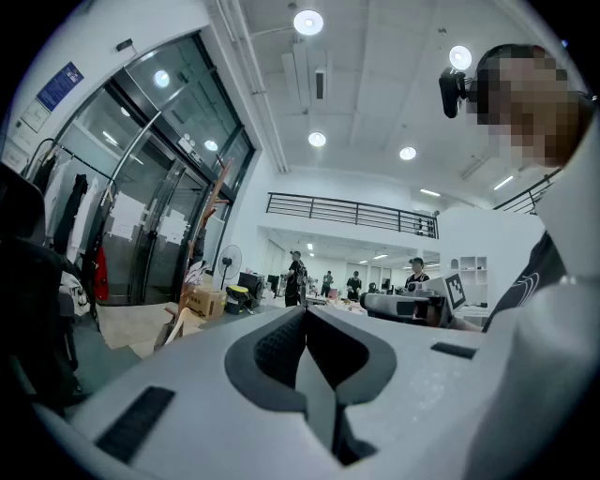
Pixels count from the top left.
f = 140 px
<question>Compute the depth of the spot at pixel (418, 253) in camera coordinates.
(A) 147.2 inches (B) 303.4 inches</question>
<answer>(A)</answer>
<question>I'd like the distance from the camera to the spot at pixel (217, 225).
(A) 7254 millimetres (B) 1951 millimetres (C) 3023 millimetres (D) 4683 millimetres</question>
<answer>(C)</answer>
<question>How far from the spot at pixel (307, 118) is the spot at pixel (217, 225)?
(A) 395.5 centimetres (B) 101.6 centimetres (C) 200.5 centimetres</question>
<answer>(A)</answer>
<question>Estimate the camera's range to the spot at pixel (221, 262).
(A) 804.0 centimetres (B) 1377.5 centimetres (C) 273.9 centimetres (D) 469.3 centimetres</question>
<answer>(C)</answer>
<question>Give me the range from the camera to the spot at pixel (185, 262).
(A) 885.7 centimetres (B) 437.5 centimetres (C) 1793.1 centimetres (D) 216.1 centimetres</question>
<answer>(D)</answer>
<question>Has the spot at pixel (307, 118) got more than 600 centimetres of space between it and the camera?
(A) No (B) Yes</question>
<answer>(A)</answer>
